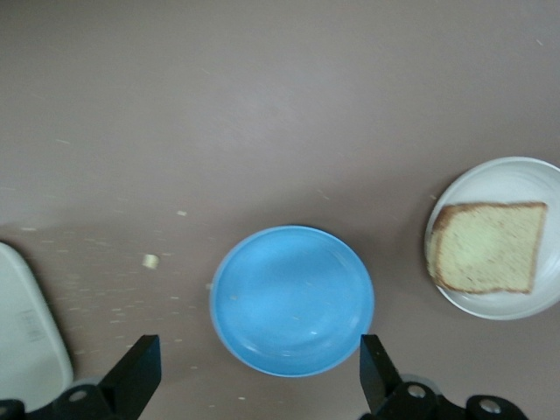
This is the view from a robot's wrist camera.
I'm wondering whether the blue plate is less wide than 500 mm.
yes

how far the blue plate at [292, 293] from the bread slice at [483, 244]
236 mm

